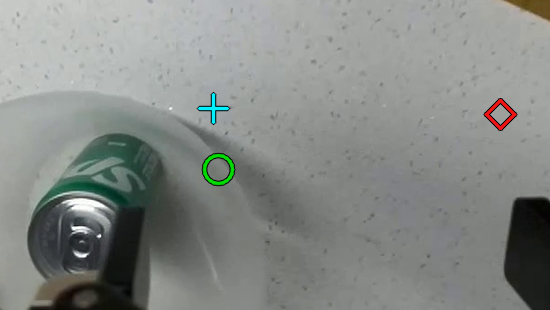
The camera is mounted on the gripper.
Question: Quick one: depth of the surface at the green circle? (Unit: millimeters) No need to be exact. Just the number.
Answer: 421

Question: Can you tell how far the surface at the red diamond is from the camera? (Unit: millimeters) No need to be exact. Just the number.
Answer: 418

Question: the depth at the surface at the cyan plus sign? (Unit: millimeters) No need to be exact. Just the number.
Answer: 411

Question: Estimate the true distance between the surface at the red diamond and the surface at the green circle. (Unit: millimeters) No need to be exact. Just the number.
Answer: 172

